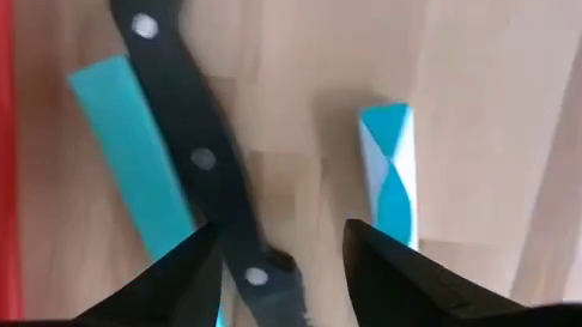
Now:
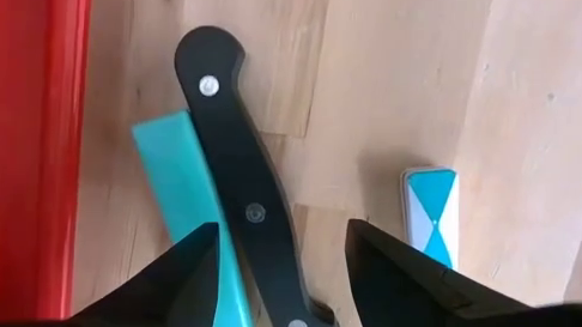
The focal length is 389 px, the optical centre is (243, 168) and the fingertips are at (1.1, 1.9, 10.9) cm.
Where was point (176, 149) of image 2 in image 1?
[118, 96]
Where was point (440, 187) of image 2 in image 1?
[394, 124]
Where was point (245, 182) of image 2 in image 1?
[192, 129]
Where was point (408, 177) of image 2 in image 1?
[360, 113]
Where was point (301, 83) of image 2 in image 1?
[246, 25]
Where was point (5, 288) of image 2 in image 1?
out of view
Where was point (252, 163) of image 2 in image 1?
[198, 109]
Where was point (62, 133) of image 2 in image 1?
out of view
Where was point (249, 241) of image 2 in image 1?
[200, 189]
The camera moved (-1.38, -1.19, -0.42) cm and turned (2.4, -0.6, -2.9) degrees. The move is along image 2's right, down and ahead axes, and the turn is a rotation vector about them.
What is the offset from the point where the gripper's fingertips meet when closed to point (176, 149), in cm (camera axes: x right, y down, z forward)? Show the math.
In image 1: (118, 96)
Lens distortion: small
Without the rotation = (118, 96) rotated by (-2.4, 0.6, 2.9) degrees = (127, 107)
Parallax in x = 127 - 176 = -49 px
Pixels from centre = 127 - 243 = -116 px
Depth = (focal length * move right - pixels from centre * move ahead) / parallax = (389 * (-1.38) - (-116) * (-0.42)) / (-49) = (-536.82 - 48.72) / (-49) = -585.54 / (-49) = 11.9 cm
Right of the camera = (x - centre x) * depth / focal length = (176 - 243) * 11.9 / 389 = -2.0 cm
Down from the camera = (y - centre y) * depth / focal length = (149 - 168) * 11.9 / 389 = -0.6 cm
Offset = (right, down, depth) - fingertips = (-2.0, -0.6, 11.9) - (1.1, 1.9, 10.9) = (-3.1, -2.5, 1.0) cm
Would closing now pinch that exact spot? no
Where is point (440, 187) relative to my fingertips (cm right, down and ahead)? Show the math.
In image 1: (394, 124)
Lens distortion: small
Without the rotation = (394, 124) rotated by (-2.4, 0.6, 2.9) degrees = (400, 148)
Parallax in x = 400 - 440 = -40 px
Pixels from centre = 400 - 243 = 157 px
Depth = (focal length * move right - pixels from centre * move ahead) / parallax = (389 * (-1.38) - 157 * (-0.42)) / (-40) = (-536.82 - (-65.94)) / (-40) = -470.88 / (-40) = 11.8 cm
Right of the camera = (x - centre x) * depth / focal length = (440 - 243) * 11.8 / 389 = 6.0 cm
Down from the camera = (y - centre y) * depth / focal length = (187 - 168) * 11.8 / 389 = 0.6 cm
Offset = (right, down, depth) - fingertips = (6.0, 0.6, 11.8) - (1.1, 1.9, 10.9) = (4.9, -1.3, 0.9) cm
Would closing now pinch that exact spot? maybe
